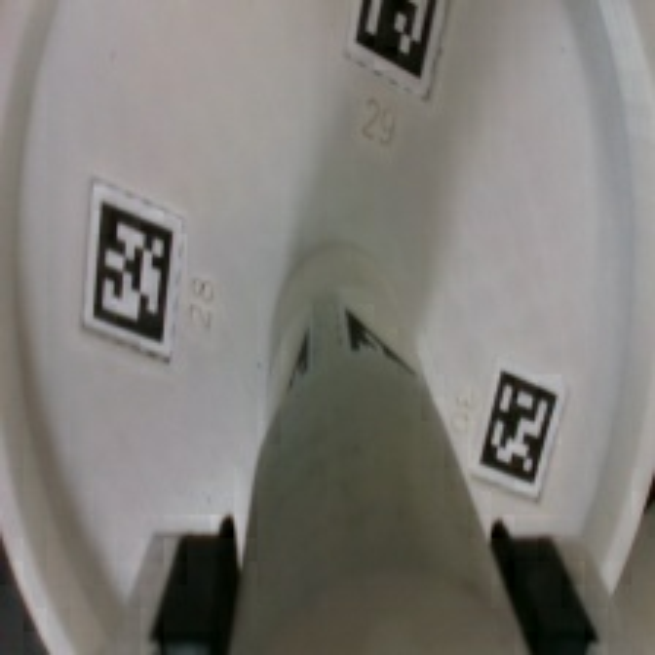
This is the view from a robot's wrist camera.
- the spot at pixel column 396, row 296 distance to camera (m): 0.146
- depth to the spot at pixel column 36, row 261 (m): 0.136
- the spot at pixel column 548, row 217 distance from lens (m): 0.145
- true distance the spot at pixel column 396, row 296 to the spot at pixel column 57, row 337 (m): 0.104
